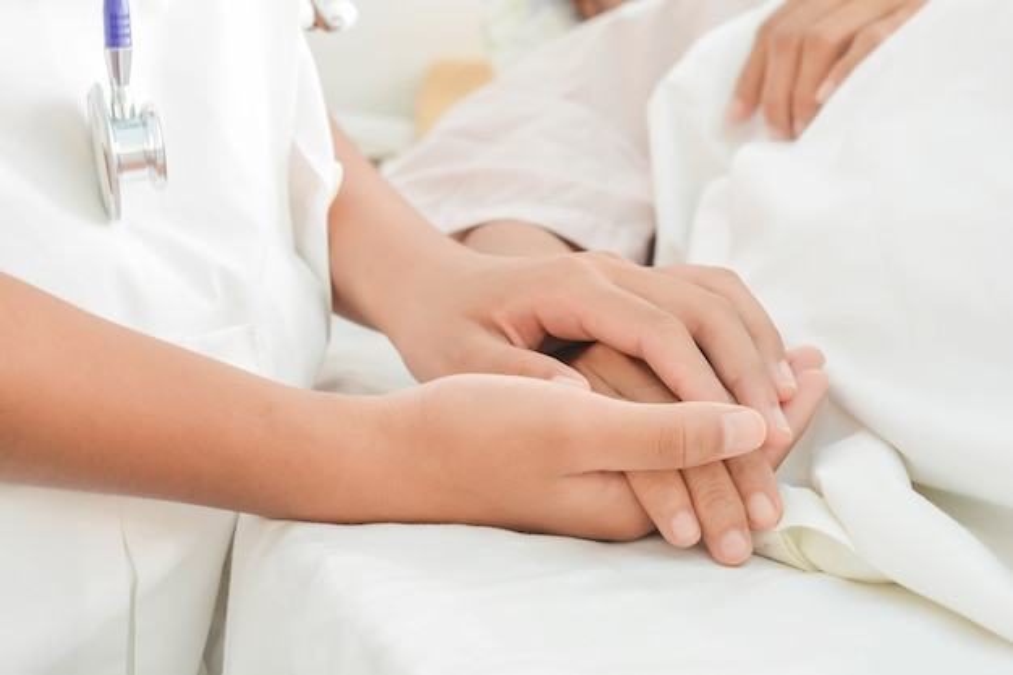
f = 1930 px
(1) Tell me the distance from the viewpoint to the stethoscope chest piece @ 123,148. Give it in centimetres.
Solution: 62.2 centimetres
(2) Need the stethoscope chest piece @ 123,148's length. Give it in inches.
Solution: 1.7 inches
